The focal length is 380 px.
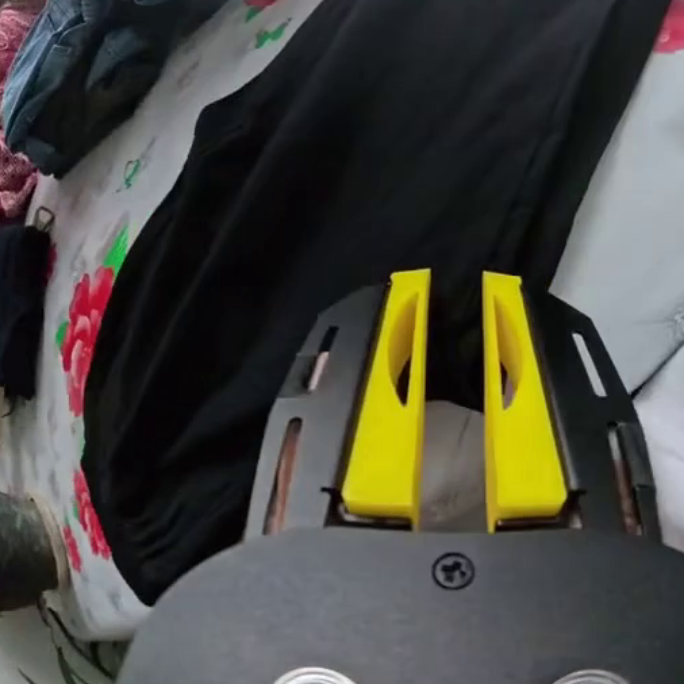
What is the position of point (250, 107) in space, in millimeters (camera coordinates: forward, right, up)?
(265, -83, 176)

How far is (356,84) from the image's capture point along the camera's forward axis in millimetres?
216

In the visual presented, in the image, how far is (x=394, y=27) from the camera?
0.676ft

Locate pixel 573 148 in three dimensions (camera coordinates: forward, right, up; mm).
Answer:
(154, 117, 101)

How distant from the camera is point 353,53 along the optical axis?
0.21 m

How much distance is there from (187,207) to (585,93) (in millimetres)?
279

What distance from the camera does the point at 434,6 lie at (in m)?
0.20

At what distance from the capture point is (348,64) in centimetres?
21.4

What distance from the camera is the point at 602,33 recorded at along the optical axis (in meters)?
0.14

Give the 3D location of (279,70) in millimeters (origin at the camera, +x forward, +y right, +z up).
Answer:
(261, -65, 211)

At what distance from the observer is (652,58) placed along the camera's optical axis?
5.12 inches

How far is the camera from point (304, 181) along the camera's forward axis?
0.747 feet

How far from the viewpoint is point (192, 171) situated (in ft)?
0.87
